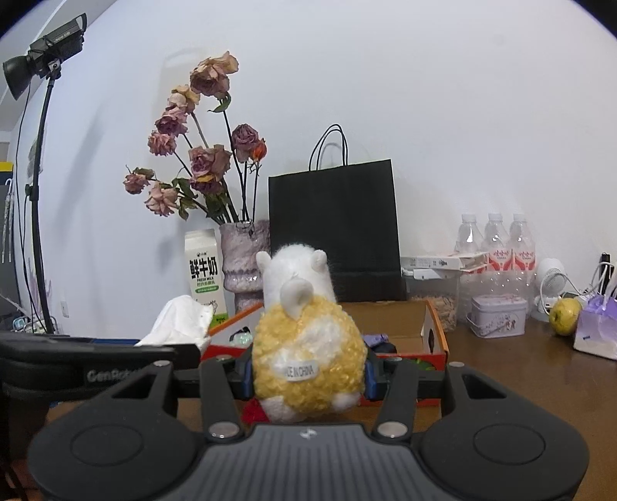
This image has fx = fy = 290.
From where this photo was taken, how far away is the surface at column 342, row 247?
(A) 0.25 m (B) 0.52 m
(B)
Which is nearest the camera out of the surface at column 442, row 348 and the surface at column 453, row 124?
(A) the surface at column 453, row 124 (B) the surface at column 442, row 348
(B)
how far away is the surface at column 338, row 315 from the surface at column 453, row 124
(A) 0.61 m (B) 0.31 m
(A)
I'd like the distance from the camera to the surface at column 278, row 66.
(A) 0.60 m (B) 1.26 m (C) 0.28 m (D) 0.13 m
(A)
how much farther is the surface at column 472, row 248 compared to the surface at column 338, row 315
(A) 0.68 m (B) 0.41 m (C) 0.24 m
(B)
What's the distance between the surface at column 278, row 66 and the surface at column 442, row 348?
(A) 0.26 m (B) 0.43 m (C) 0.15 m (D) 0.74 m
(D)
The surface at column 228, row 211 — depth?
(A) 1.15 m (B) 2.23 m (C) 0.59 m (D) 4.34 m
(C)
